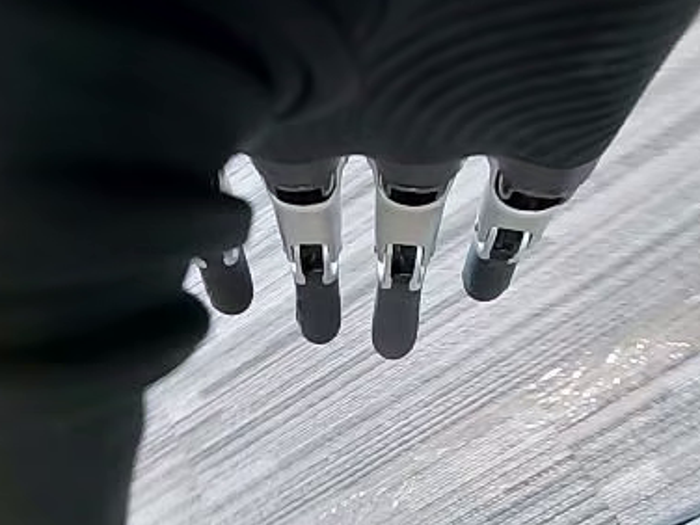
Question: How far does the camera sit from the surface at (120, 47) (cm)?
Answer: ~4.3cm

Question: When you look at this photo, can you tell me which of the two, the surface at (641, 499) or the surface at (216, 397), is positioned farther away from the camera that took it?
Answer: the surface at (216, 397)

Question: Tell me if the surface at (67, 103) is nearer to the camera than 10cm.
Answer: yes

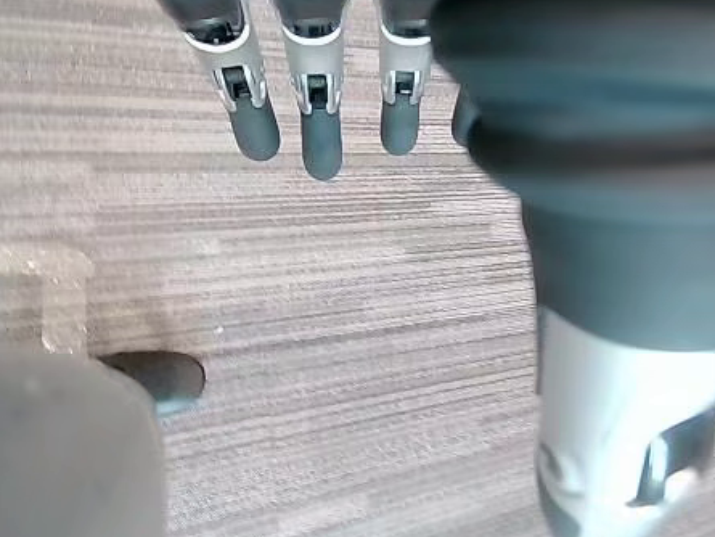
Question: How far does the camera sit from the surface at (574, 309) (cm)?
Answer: ~7.0cm

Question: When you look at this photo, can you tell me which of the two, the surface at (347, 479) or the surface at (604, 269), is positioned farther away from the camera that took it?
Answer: the surface at (347, 479)

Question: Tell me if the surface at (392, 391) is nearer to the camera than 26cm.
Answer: no

